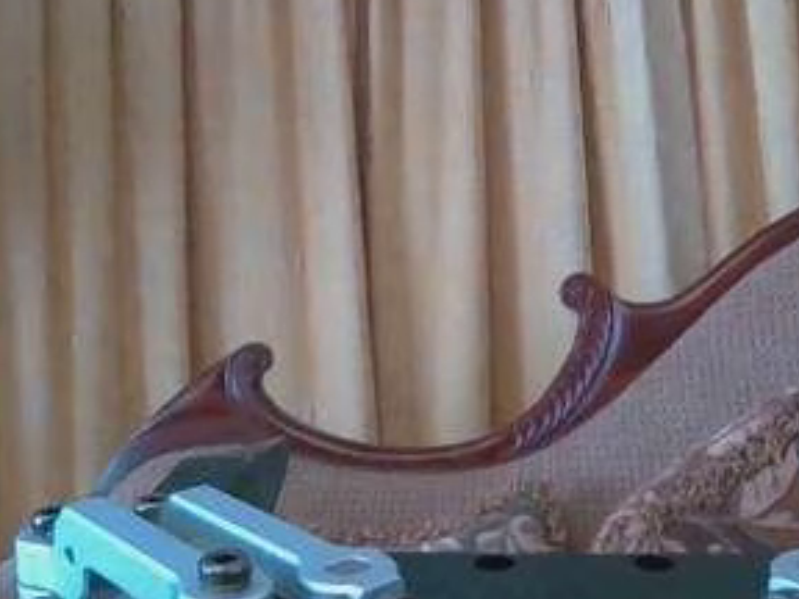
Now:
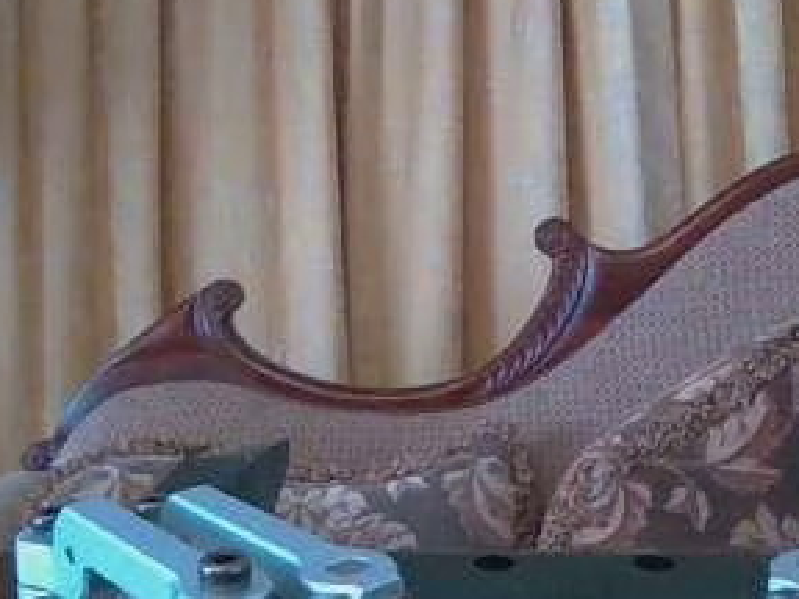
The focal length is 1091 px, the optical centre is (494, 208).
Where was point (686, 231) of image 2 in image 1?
[712, 283]
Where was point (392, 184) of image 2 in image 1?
[416, 240]
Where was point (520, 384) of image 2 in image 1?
[550, 440]
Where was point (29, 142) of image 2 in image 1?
[57, 208]
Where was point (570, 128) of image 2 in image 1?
[591, 180]
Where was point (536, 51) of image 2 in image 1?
[555, 104]
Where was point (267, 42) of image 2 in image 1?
[289, 103]
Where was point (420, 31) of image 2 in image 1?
[439, 88]
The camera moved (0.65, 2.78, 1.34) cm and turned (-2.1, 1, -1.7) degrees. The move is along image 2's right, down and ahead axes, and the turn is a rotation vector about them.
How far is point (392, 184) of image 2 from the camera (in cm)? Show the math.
Match in image 1: (416, 240)
Lens distortion: small
Without the rotation = (416, 240) rotated by (2.1, -1, 1.7) degrees = (397, 197)
Shift in y = 197 - 184 = 13 px
Pixels from centre = 197 - 208 = -11 px
Depth = (focal length · move down - pixels from centre · move ahead) / shift = (1091 · 2.78 - (-11) · 1.34) / 13 = (3032.98 - (-14.74)) / 13 = 3047.72 / 13 = 234.4 cm
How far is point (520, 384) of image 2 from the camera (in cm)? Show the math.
Match in image 1: (550, 440)
Lens distortion: small
Without the rotation = (550, 440) rotated by (2.1, -1, 1.7) degrees = (524, 400)
Shift in y = 400 - 384 = 16 px
Pixels from centre = 400 - 208 = 192 px
Depth = (focal length · move down - pixels from centre · move ahead) / shift = (1091 · 2.78 - 192 · 1.34) / 16 = (3032.98 - 257.28) / 16 = 2775.7 / 16 = 173.5 cm
